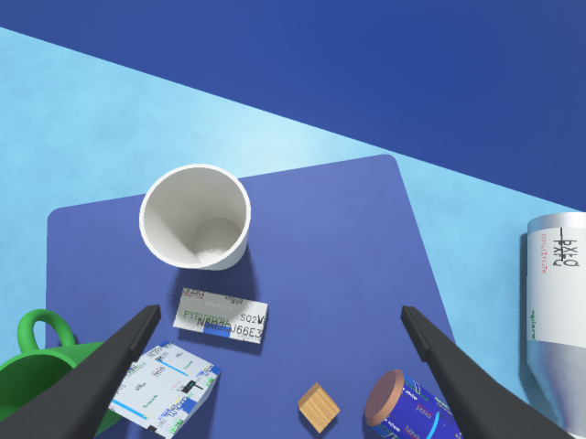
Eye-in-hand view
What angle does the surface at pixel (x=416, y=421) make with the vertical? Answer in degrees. Around 90 deg.
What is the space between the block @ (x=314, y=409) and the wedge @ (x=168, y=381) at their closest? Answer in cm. Around 7.8 centimetres.
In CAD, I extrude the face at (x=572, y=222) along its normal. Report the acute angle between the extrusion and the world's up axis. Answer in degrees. Around 37 deg.
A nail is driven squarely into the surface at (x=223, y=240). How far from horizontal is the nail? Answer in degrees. Around 90 deg.
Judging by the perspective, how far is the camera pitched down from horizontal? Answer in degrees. Around 73 deg.
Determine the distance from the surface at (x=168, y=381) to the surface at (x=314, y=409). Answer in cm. Around 12.4 centimetres.
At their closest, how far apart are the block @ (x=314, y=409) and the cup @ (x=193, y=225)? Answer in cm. Around 13.5 centimetres.
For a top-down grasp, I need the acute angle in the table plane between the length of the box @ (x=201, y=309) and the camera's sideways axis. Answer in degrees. Around 11 deg.
